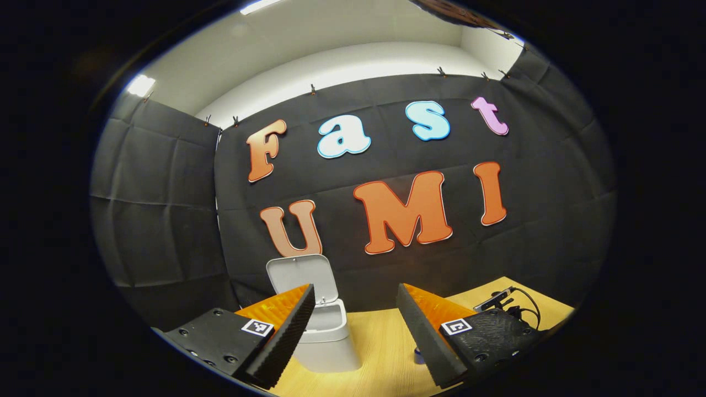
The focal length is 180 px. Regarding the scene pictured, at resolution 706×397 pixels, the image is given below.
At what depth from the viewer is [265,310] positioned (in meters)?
0.088

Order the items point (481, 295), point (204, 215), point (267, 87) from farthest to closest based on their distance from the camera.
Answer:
1. point (267, 87)
2. point (204, 215)
3. point (481, 295)

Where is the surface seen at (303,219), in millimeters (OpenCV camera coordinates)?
(-227, 90, 778)

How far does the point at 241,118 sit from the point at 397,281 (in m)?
1.691

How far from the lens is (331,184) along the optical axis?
30.58 inches

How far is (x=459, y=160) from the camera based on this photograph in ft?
2.234

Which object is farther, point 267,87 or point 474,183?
point 267,87

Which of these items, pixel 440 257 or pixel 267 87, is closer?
pixel 440 257

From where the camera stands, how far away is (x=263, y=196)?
33.63 inches

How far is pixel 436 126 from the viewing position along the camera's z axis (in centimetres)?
71.3

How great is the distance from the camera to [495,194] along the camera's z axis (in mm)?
642

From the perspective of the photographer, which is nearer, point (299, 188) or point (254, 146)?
point (299, 188)

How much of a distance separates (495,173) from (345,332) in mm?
946

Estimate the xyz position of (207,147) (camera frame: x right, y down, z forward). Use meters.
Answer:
(-0.987, -0.419, 0.842)

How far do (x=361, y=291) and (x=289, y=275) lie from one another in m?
0.423

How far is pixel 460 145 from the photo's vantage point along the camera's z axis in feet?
2.245

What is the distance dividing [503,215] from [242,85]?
300.5cm

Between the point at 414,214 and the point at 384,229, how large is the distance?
0.475 ft

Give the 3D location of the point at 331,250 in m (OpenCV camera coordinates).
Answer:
(-0.097, 0.249, 0.761)

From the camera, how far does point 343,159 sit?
0.791 metres

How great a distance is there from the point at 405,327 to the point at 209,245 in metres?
1.119

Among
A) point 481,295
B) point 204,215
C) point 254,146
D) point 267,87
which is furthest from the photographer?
point 267,87

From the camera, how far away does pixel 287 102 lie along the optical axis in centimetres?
95.1
